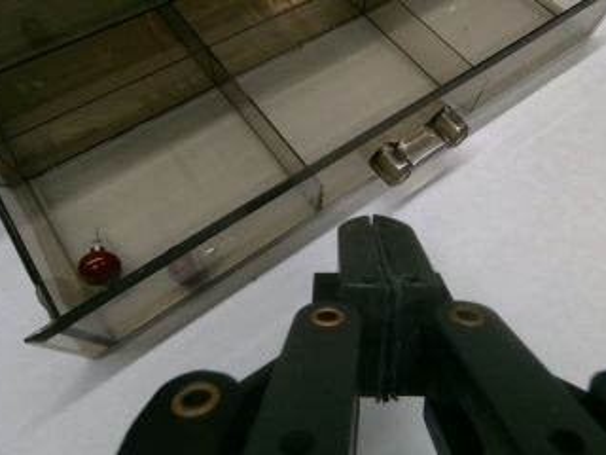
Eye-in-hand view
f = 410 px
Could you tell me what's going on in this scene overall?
A smoky, see-through plastic box with several compartments sits on a white surface, and a small dark red round object with a thin wire on top lies in one of its compartments. A black robotic gripper with its fingers closed reaches in from the bottom of the view, near the metal latch on the box's front.

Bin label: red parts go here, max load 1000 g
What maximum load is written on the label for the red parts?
1000 g

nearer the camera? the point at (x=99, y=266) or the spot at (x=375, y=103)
the point at (x=99, y=266)

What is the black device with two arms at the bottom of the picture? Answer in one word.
Gripper

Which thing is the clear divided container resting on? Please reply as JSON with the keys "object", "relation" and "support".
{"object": "clear divided container", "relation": "on", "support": "white surface"}

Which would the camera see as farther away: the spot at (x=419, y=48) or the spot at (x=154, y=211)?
the spot at (x=419, y=48)

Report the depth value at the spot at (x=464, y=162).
about 146 millimeters

